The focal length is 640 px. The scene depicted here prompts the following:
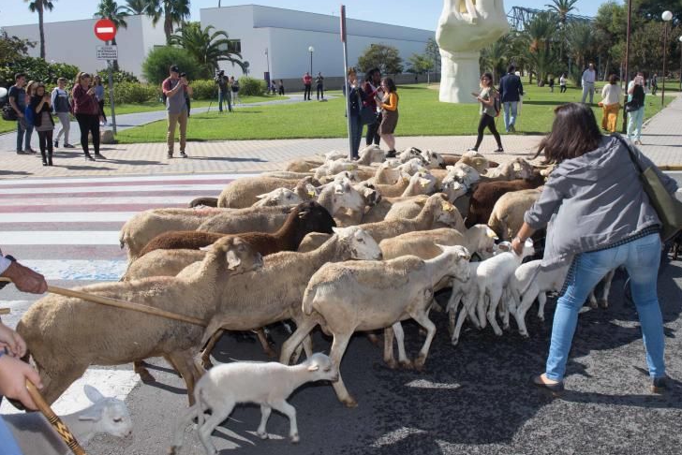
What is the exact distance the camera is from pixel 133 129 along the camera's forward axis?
26857 mm

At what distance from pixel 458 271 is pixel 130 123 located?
27.9 m

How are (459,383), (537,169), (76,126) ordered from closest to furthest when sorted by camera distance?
(459,383)
(537,169)
(76,126)

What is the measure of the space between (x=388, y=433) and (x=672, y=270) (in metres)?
4.88

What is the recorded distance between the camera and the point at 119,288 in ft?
15.2

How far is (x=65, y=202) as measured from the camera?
12426 mm

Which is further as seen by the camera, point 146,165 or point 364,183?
point 146,165

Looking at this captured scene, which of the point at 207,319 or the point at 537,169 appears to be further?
the point at 537,169

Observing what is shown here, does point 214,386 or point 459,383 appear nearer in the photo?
point 214,386

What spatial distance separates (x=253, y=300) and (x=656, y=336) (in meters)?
3.04

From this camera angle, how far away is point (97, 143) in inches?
706

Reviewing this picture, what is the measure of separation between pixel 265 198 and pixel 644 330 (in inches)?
180

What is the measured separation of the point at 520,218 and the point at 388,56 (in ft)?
239

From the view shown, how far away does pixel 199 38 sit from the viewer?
5697cm

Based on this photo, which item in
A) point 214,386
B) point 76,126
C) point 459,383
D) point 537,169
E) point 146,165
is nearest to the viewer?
point 214,386

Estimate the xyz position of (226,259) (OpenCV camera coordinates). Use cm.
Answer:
(-86, 24, 497)

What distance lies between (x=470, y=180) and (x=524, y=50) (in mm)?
56070

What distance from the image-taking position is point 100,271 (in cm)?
807

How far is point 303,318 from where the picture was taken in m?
5.18

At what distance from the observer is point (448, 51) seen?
126ft

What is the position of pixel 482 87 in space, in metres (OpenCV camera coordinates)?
(3.91, -3.86, 17.35)

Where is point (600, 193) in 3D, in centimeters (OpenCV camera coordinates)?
(181, -24, 435)

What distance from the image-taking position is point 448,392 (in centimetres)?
493
